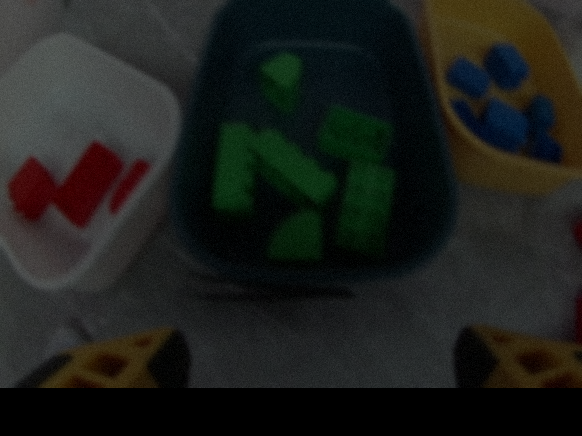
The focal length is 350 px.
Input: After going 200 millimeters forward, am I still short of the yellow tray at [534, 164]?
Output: no
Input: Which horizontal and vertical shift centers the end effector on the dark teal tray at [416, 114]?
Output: right 65 millimeters / up 10 millimeters
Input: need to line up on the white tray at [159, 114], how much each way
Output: left 125 millimeters / up 16 millimeters
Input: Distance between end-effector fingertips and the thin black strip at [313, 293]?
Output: ~136 millimeters
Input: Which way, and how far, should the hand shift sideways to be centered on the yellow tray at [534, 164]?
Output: right 142 millimeters
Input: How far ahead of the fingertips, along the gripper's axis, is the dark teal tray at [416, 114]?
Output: ~180 millimeters
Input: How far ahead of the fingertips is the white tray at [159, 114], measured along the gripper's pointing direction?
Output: ~174 millimeters
